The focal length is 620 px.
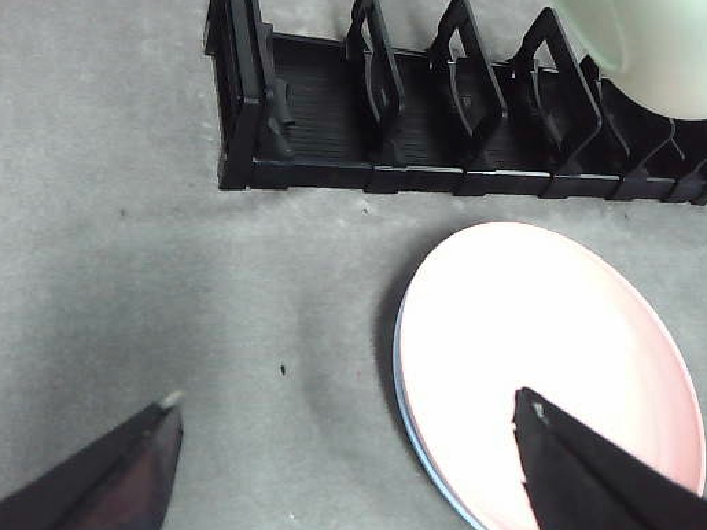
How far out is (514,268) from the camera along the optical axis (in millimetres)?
412

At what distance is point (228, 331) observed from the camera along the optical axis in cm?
33.0

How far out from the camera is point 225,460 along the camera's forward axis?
0.30 m

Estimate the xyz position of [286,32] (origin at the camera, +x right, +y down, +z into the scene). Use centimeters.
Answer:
(-4.8, -16.6, 44.3)

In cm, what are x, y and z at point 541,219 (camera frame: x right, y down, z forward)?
(13.4, -3.3, 44.7)

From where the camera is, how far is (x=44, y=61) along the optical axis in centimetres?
36.6

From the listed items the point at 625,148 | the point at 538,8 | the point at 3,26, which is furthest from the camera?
the point at 538,8

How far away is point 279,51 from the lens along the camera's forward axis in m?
0.41

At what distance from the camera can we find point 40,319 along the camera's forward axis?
0.30m

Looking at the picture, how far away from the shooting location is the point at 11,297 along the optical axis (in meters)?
0.30

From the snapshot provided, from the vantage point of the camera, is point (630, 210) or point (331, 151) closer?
point (331, 151)

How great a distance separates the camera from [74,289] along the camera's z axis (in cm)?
31.2

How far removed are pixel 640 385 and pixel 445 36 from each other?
10.32 inches

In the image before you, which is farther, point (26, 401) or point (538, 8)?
point (538, 8)

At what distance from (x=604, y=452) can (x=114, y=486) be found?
0.241 ft

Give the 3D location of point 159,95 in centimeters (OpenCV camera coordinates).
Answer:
(-11.9, -10.4, 38.2)

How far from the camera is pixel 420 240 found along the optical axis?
402 mm

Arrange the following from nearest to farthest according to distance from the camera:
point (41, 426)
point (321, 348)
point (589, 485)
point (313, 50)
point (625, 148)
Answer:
point (589, 485) → point (41, 426) → point (321, 348) → point (313, 50) → point (625, 148)

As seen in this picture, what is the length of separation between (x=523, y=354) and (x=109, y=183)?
26.4 centimetres

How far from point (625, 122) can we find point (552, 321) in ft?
0.57

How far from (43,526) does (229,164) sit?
286 millimetres

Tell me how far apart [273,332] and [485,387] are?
0.424 feet
